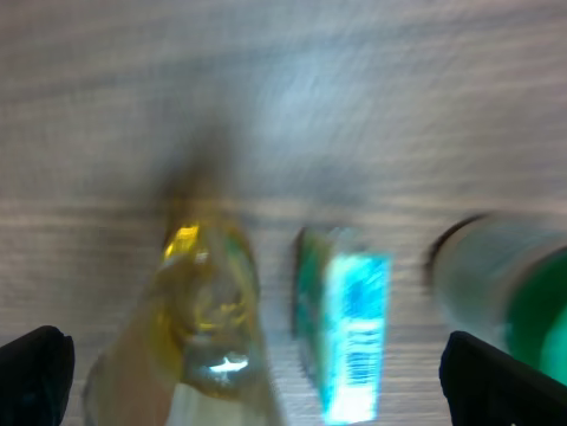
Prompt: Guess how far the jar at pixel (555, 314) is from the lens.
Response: 0.137 metres

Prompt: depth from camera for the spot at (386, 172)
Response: 0.203 metres

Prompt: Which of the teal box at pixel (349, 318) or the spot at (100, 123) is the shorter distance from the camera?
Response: The teal box at pixel (349, 318)

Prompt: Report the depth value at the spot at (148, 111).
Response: 0.183 metres

